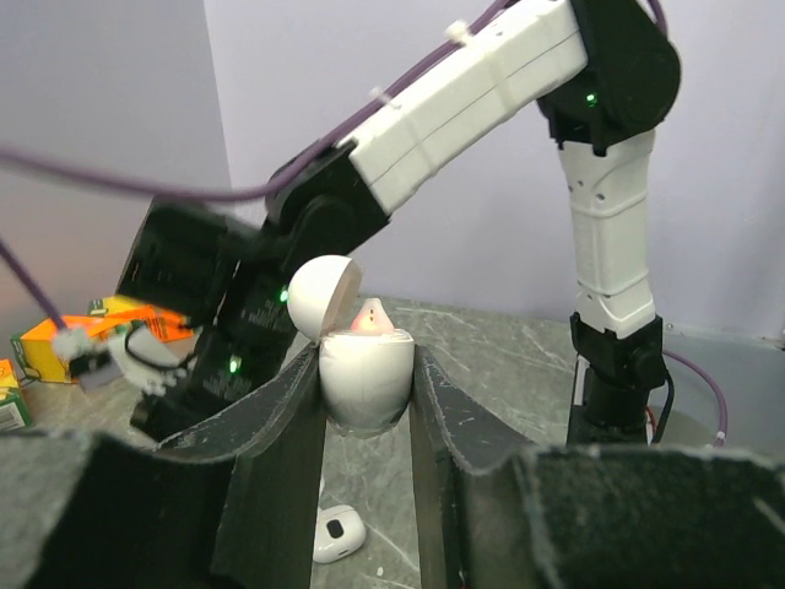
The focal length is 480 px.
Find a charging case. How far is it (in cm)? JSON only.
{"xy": [366, 358], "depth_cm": 11.1}
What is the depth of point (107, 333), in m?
0.649
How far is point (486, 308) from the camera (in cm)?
88.9
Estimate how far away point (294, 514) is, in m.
0.095
